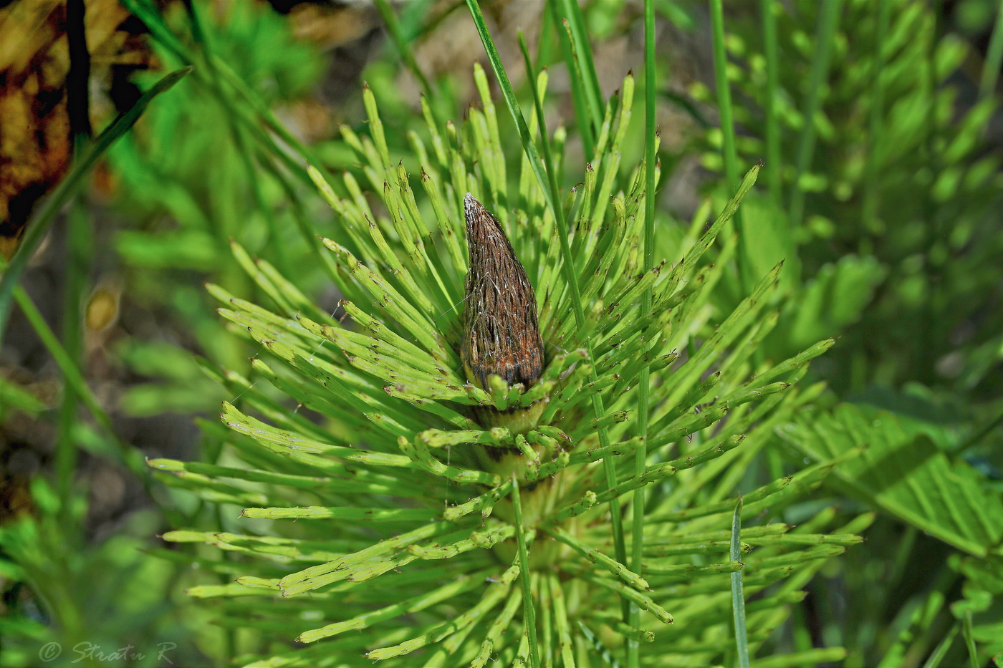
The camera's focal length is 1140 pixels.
Pixel <24, 173> is more remote from the camera than pixel <480, 274> by 4.2 centimeters.
The depth of the brown cone is 21.0 centimeters.
The picture puts the horsetail plant @ <501, 422> at a depth of 22.1 centimeters.
The z-distance from the camera to pixel <484, 328> is 21.2 centimeters.
